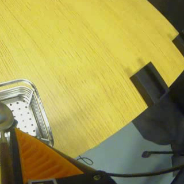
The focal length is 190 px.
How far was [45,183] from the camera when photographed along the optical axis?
7.7 centimetres

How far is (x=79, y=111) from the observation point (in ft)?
0.970

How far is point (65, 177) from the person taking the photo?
85mm

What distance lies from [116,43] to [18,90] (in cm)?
22.1

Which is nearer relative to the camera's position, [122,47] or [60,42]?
[60,42]

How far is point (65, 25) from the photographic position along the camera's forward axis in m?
0.350

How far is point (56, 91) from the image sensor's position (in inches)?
11.62

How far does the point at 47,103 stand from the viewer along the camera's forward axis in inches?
11.18

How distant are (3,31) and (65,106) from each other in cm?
19.6

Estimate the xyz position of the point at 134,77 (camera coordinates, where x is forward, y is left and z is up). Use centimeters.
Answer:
(33.3, -7.7, 2.4)

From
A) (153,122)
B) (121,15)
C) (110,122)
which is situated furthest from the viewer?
(153,122)

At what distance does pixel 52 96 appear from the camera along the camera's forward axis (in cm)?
29.0

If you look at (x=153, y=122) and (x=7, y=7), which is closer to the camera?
(x=7, y=7)

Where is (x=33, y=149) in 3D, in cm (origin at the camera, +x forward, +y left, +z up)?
(11.6, 3.5, -4.4)

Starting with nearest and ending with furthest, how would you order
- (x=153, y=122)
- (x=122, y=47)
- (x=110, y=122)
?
(x=110, y=122) → (x=122, y=47) → (x=153, y=122)

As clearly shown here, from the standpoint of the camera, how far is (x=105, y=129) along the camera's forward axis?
300 millimetres

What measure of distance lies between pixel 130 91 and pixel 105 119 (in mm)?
74

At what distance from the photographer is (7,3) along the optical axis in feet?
1.097

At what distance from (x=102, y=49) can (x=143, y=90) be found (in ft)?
0.377

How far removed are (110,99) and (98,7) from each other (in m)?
0.240

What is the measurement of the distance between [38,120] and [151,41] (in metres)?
0.302

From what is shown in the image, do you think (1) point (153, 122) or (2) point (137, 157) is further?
(2) point (137, 157)

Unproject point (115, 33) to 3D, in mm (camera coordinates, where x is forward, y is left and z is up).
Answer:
(375, -55, 130)
